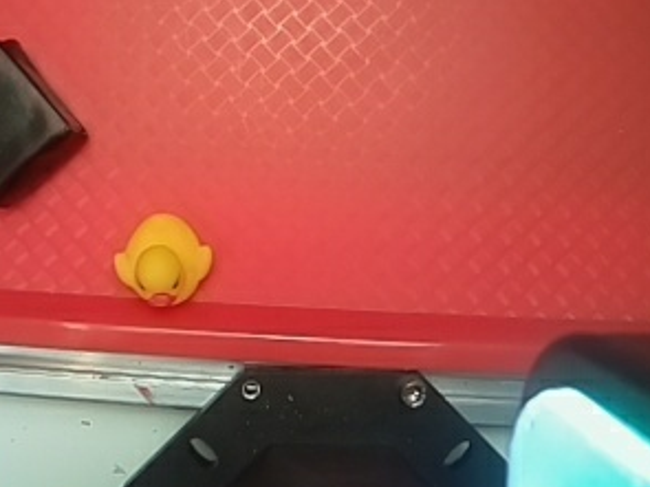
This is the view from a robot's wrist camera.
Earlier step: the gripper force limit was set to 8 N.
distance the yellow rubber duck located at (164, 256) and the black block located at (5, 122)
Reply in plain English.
It comes to 3 inches.

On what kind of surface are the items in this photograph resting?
A red surface with a woven-pattern texture

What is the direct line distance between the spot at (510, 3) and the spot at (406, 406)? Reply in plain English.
Just about 6 inches.

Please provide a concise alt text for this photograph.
A yellow rubber duck sits near the edge of a red textured surface, with a dark object to its upper left.

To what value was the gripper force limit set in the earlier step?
The gripper force limit was set to 8 N.

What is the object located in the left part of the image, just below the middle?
It is a yellow rubber duck.

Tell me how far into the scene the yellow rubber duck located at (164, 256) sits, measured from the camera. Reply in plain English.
Somewhere near 10 inches.

